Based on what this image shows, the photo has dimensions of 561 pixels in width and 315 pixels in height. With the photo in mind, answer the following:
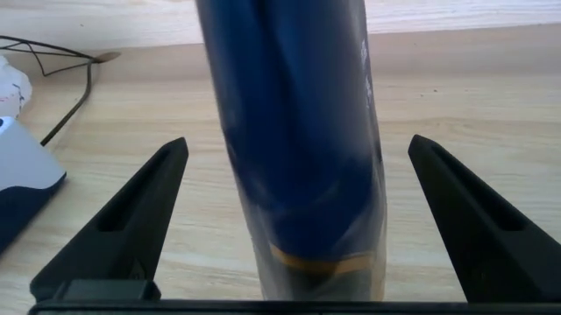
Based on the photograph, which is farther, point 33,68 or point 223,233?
point 33,68

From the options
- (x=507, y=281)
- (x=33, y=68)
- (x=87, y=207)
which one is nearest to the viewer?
(x=507, y=281)

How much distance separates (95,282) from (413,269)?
164 millimetres

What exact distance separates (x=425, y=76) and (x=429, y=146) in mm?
245

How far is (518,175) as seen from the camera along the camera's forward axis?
0.206m

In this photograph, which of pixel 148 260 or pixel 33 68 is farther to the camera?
pixel 33 68

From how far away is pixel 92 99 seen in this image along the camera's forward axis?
390 mm

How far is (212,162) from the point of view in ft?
0.852

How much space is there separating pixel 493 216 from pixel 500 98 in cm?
25.1

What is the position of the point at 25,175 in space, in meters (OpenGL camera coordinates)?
(-0.205, -0.014, -0.230)

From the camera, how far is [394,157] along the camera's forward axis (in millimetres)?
234

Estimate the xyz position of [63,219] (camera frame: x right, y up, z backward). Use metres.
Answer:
(-0.177, -0.050, -0.234)

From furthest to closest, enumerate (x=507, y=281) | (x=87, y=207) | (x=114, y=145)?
(x=114, y=145) → (x=87, y=207) → (x=507, y=281)

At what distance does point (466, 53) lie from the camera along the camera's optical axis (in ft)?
1.097

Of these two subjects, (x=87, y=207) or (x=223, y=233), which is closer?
(x=223, y=233)

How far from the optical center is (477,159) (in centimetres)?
22.1

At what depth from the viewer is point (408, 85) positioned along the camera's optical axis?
0.305m

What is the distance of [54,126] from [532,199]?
0.473 meters

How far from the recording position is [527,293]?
0.064 m

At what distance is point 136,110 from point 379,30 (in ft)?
1.122

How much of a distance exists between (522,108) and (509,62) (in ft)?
0.285

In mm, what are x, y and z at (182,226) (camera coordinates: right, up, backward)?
(-72, -51, -213)

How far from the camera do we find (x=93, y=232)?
7.5cm
